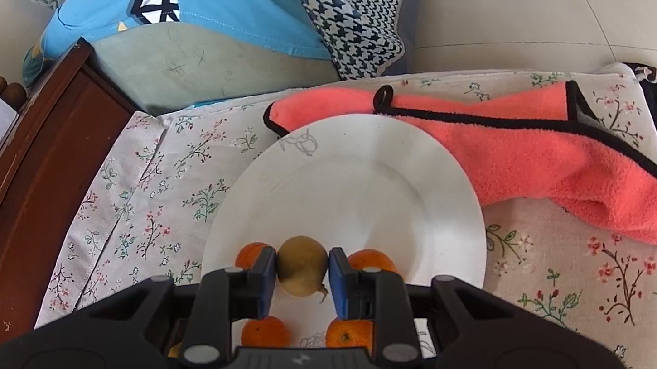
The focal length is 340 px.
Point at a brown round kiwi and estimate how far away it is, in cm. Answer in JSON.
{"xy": [301, 266], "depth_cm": 13.5}
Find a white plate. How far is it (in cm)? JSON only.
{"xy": [354, 183], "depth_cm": 23.1}
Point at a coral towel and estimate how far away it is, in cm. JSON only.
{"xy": [540, 142], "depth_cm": 14.5}
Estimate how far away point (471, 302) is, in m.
0.075
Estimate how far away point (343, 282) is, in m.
0.102
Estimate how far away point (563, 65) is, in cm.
53.4
